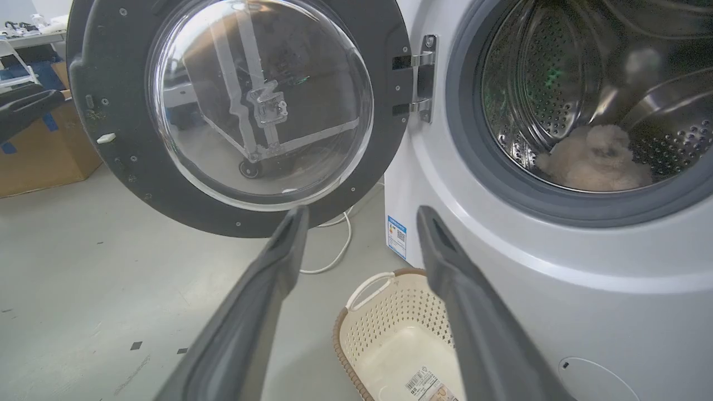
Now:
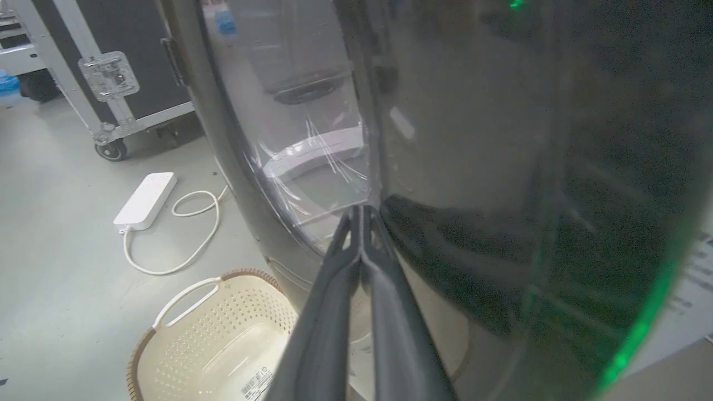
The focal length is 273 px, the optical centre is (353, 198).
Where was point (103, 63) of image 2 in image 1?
[269, 98]
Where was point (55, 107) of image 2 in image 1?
[191, 134]
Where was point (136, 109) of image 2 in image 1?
[280, 136]
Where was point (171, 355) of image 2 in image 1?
[350, 338]
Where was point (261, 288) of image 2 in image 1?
[423, 288]
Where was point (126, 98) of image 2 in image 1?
[276, 126]
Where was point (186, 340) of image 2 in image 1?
[360, 327]
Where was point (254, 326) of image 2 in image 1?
[405, 329]
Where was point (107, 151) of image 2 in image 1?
[248, 170]
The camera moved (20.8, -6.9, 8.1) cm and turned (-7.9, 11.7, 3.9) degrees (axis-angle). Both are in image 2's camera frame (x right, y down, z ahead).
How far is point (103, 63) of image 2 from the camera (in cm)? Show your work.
Match in image 1: (269, 98)
Lens distortion: too large to triangulate
Depth by eye: about 77.8 cm
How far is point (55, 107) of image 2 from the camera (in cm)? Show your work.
Match in image 1: (191, 134)
Lens distortion: too large to triangulate
Depth by eye: about 148.1 cm
